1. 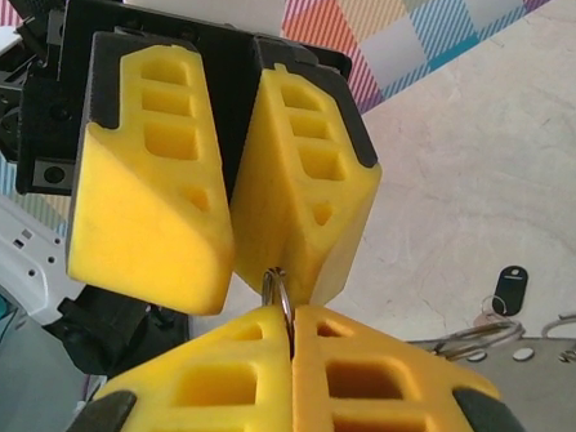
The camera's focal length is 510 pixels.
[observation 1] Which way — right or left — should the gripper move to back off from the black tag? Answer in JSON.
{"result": "left"}
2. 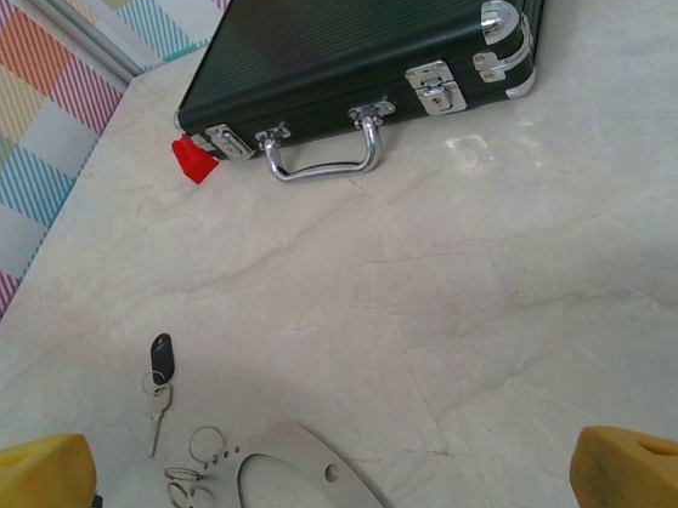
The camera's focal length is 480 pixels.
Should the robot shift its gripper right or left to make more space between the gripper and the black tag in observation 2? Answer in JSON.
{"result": "right"}
